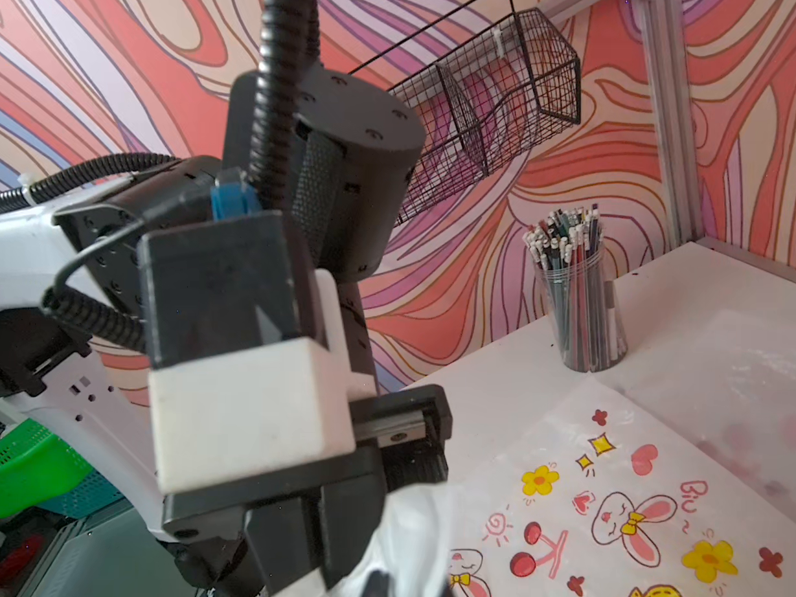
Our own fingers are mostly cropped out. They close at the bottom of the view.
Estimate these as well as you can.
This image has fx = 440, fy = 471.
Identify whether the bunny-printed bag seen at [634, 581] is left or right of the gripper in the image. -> right
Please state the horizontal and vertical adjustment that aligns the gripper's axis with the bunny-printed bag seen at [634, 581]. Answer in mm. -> 189 mm to the right / 236 mm down
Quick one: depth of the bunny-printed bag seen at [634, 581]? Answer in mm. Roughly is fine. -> 359 mm
